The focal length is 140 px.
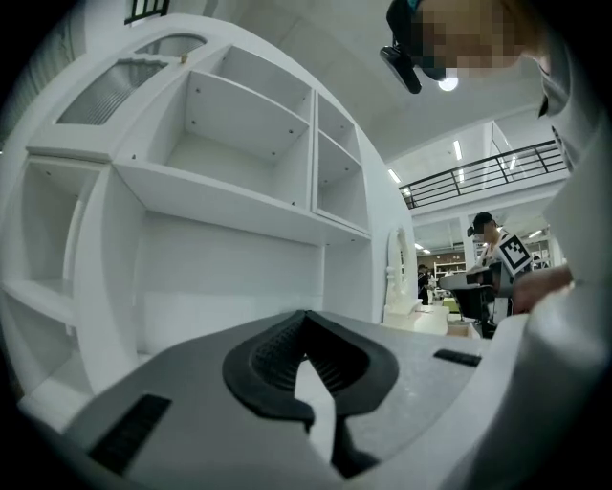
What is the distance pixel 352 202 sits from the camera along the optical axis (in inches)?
22.84

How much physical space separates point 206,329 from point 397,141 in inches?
235.03

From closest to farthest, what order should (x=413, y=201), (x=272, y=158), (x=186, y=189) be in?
(x=186, y=189) → (x=272, y=158) → (x=413, y=201)

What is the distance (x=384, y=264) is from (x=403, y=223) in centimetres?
88.7

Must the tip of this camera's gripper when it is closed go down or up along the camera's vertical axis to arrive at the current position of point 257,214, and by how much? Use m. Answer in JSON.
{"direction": "up", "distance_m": 0.122}

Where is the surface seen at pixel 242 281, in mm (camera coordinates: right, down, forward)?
(-215, 130, 458)

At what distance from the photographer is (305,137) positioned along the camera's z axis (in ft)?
1.284

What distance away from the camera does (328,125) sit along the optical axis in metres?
0.634

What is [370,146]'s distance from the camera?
1409 mm

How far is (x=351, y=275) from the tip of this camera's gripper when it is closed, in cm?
47.6

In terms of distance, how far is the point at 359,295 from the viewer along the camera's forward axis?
504 millimetres

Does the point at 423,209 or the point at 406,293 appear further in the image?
the point at 423,209

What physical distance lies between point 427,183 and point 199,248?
5673 millimetres

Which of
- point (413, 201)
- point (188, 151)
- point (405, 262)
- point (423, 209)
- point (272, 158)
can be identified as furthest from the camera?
point (413, 201)

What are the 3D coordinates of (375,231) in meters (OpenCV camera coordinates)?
(0.522, -0.094, 1.026)

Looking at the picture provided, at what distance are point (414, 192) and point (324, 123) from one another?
16.169ft

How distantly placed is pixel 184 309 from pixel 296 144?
63.6cm

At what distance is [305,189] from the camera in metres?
0.342

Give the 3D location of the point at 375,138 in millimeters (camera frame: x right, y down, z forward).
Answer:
(2414, -3672, 4099)

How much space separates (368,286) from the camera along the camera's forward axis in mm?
480

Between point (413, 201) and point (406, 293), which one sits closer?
point (406, 293)

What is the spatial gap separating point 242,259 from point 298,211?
11.12 inches

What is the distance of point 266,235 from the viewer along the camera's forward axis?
0.532 m

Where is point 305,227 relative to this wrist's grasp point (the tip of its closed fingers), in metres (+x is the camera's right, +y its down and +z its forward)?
(-0.009, -0.100, 0.301)

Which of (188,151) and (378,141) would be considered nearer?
(188,151)

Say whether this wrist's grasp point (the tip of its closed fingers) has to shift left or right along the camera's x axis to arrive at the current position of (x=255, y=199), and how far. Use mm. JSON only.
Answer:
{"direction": "left", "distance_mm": 102}

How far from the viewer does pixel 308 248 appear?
0.644 metres
